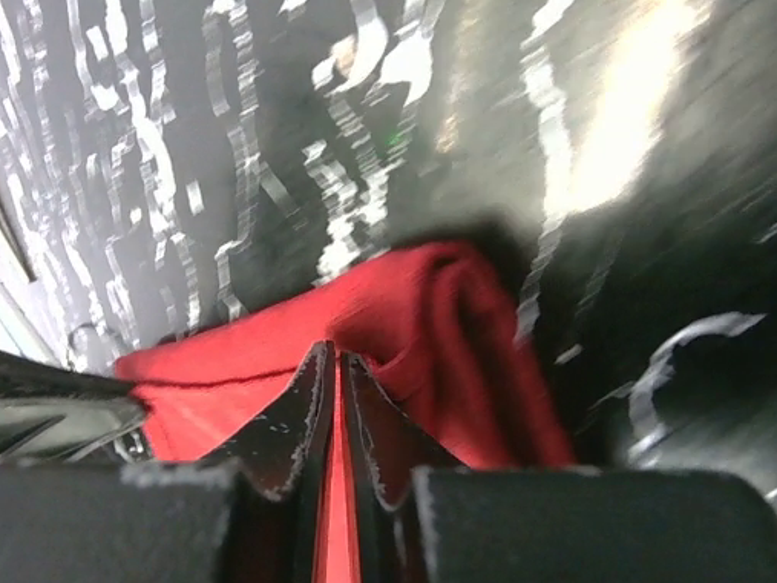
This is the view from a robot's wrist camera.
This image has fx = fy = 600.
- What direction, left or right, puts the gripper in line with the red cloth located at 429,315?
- Right
